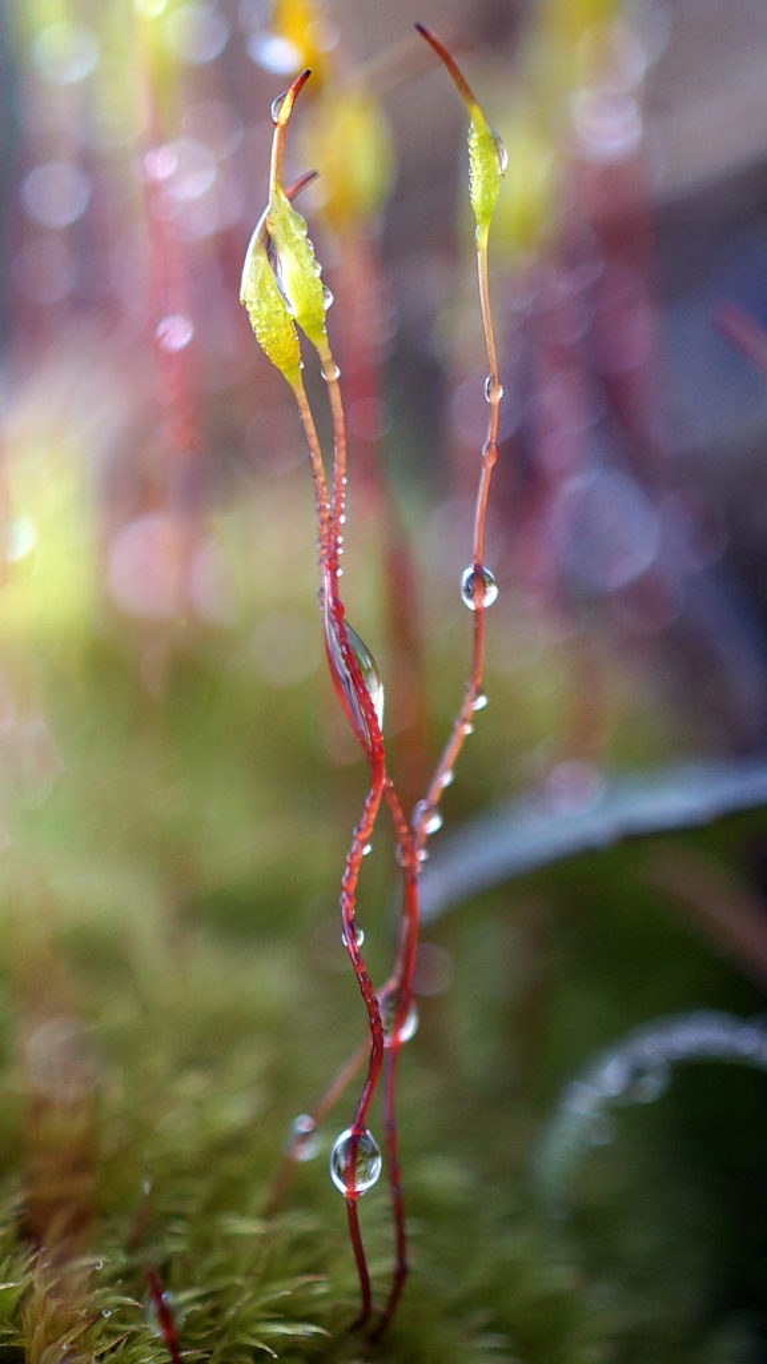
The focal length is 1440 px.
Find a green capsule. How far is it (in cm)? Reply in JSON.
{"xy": [269, 309], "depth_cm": 2.6}
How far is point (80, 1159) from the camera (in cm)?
3.2
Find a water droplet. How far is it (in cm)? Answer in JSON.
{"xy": [346, 678], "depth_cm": 2.7}
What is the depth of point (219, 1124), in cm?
3.5
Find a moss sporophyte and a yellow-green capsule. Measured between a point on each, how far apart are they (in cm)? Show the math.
Moss sporophyte: pixel (354, 665), depth ≈ 2.7 cm
Yellow-green capsule: pixel (477, 144), depth ≈ 2.6 cm
Difference across the image ≈ 1.0 cm
Depth difference = 2.7 - 2.6 = 0.1 cm
Straight-line distance = √(difference across the image² + depth difference²) = √(1.0² + 0.1²) = 1.0 cm
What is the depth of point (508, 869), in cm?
3.7
